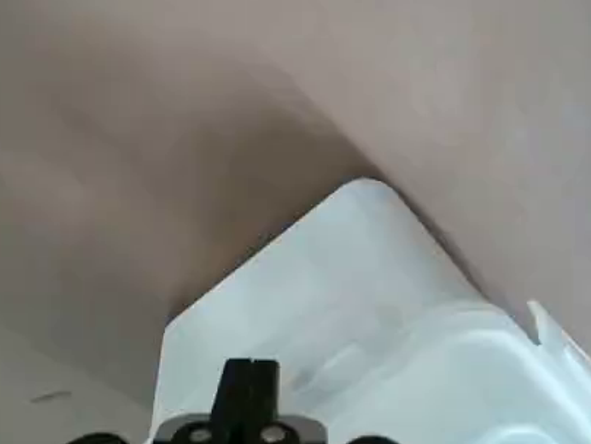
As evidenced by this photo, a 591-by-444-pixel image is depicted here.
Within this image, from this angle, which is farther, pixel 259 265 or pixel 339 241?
pixel 259 265

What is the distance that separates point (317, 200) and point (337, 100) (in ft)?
0.154

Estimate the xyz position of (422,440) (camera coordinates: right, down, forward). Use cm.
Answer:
(3.3, 5.6, 14.7)

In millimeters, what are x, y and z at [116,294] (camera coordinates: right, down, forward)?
(-83, 33, 262)

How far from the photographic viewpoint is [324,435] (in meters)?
0.122

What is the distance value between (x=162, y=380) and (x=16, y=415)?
0.112 metres

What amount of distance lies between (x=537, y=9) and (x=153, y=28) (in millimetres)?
152

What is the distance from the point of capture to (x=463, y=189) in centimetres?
26.3

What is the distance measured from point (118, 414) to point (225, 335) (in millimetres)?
117

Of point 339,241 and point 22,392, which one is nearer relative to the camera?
point 339,241

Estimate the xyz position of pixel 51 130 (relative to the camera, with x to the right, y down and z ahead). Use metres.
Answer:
(-0.096, -0.036, 0.219)

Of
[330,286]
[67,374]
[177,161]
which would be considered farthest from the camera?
[67,374]

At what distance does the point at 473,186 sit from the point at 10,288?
215 millimetres

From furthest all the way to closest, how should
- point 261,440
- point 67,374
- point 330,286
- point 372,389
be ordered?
point 67,374
point 330,286
point 372,389
point 261,440

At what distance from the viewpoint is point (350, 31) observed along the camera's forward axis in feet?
0.717

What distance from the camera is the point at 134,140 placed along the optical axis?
0.227 metres

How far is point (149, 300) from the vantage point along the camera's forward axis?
0.874 ft

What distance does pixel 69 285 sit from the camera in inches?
10.05

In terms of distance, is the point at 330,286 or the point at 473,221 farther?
the point at 473,221

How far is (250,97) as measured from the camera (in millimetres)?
225

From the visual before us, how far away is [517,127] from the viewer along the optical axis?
25.2 centimetres

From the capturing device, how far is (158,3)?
7.96 inches
